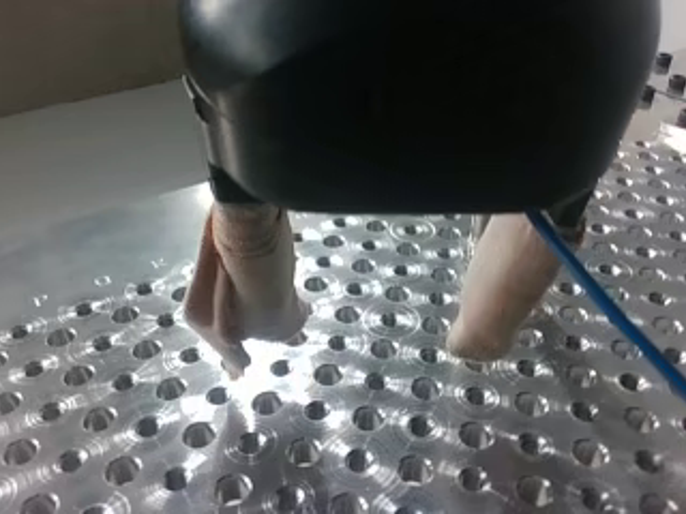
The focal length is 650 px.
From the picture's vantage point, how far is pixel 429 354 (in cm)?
19.6

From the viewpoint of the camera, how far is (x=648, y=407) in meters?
0.176

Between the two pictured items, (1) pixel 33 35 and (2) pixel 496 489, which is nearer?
(2) pixel 496 489

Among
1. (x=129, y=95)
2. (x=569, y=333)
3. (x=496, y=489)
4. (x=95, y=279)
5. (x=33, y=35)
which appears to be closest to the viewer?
(x=496, y=489)

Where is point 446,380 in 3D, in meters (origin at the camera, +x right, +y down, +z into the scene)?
(0.030, 0.035, 0.186)

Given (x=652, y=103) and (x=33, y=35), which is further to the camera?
(x=33, y=35)

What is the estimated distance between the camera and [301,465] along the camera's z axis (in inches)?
6.35

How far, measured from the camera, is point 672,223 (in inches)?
10.06

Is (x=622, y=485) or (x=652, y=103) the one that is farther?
(x=652, y=103)

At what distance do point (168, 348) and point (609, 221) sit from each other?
17.4cm

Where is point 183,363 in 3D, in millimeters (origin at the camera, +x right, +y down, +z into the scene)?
(-47, 32, 193)

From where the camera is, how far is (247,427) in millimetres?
172

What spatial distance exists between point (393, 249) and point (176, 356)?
0.089 meters

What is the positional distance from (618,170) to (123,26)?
2374mm

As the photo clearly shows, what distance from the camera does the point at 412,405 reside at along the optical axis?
177mm

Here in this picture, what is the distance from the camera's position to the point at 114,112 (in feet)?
7.441

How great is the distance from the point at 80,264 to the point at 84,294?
0.019 metres

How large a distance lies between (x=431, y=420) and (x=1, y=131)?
2.313 m

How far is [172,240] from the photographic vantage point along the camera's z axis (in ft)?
0.818

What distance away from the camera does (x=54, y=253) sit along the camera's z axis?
0.242m

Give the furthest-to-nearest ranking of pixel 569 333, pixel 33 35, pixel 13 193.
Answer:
pixel 33 35 → pixel 13 193 → pixel 569 333

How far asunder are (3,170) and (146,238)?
1898 millimetres

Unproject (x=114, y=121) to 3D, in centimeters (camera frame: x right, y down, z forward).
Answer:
(-76.0, -45.3, 219.5)
